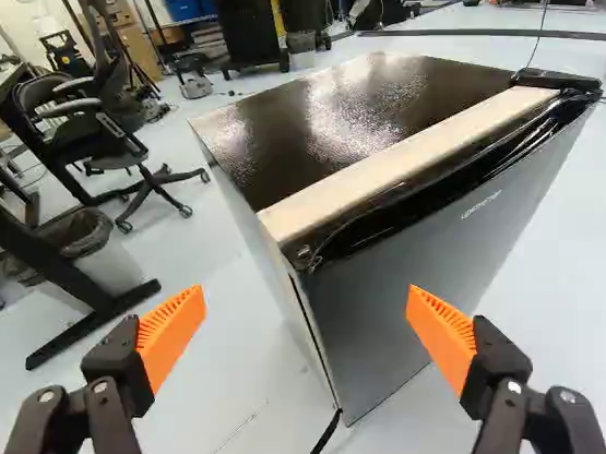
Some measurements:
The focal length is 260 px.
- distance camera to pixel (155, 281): 48 inches
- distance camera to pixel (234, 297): 44 inches
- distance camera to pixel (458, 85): 15 inches
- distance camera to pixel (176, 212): 65 inches
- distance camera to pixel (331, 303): 10 inches
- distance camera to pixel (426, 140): 12 inches
